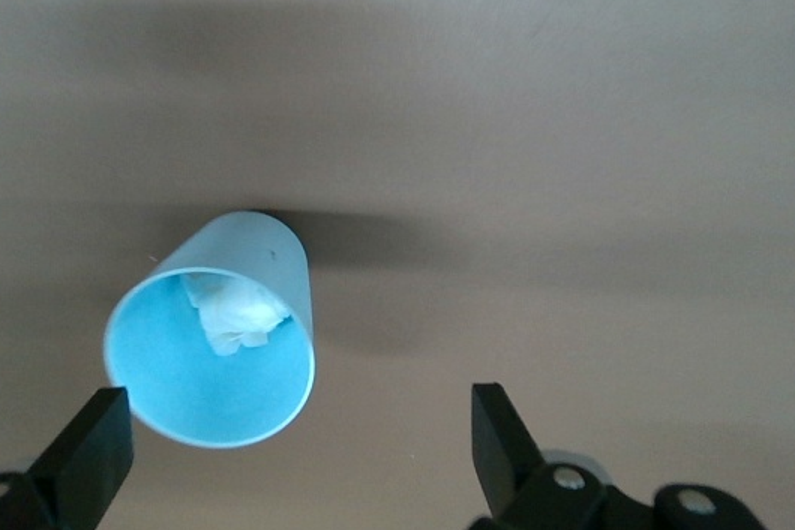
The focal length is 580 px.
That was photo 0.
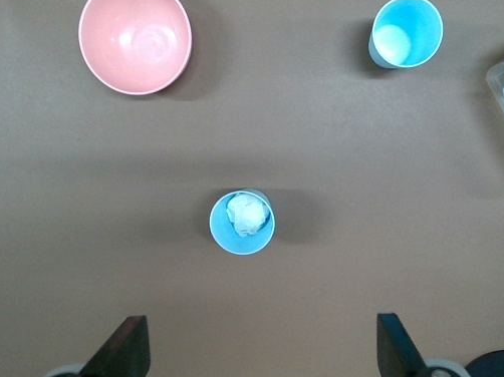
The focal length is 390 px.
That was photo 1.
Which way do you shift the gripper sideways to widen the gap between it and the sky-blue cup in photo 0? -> Right
